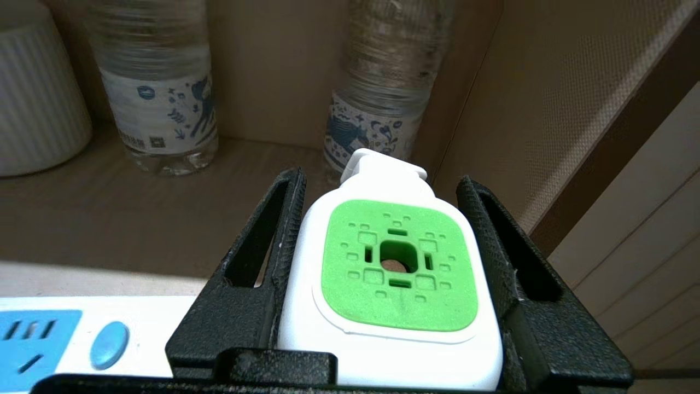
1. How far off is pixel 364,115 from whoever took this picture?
Roughly 9.1 inches from the viewpoint.
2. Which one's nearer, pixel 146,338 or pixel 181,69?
Pixel 146,338, I think.
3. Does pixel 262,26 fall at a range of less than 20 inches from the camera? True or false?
True
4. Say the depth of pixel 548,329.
The camera is 2.8 inches from pixel 548,329.
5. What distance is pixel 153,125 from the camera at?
It's roughly 9.1 inches from the lens.
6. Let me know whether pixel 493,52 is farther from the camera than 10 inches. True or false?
False
